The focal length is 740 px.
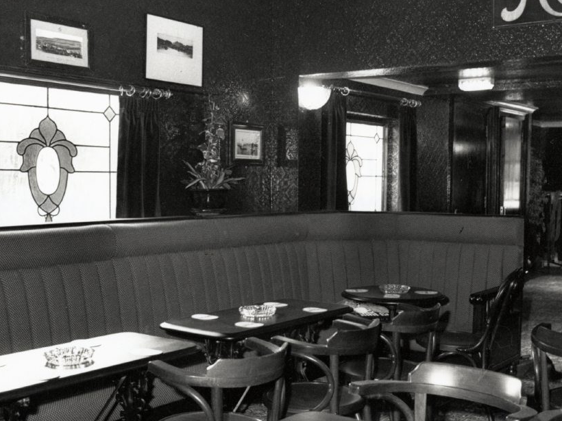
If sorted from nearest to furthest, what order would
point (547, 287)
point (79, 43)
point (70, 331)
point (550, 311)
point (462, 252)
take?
point (70, 331) < point (79, 43) < point (462, 252) < point (550, 311) < point (547, 287)

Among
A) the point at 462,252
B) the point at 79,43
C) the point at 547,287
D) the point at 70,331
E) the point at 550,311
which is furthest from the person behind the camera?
the point at 547,287

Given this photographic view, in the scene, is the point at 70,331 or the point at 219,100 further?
the point at 219,100

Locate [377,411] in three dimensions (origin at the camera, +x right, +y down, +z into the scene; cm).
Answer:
(61, 128, 473)

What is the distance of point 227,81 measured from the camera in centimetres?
662

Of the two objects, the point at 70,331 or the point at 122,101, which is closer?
the point at 70,331

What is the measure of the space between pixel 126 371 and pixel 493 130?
8.98 metres

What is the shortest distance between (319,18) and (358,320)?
131 inches

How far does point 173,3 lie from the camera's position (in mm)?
6118

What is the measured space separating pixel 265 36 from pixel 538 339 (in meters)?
4.48

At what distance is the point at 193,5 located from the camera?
6.31 metres

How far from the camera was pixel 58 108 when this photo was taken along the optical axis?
5401 millimetres

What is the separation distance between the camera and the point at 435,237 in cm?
657

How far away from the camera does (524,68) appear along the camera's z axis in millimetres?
6895

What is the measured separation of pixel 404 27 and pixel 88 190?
2.89 metres

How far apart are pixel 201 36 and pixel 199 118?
70 centimetres

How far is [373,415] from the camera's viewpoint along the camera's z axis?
441cm

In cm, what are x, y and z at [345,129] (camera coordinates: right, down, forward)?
(70, -88, 805)

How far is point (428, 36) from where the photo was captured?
6036mm

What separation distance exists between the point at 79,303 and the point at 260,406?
1.51 m

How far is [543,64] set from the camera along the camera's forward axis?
20.9ft

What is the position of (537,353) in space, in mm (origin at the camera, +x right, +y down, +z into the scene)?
(1185, 661, 3398)

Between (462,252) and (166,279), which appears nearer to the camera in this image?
(166,279)
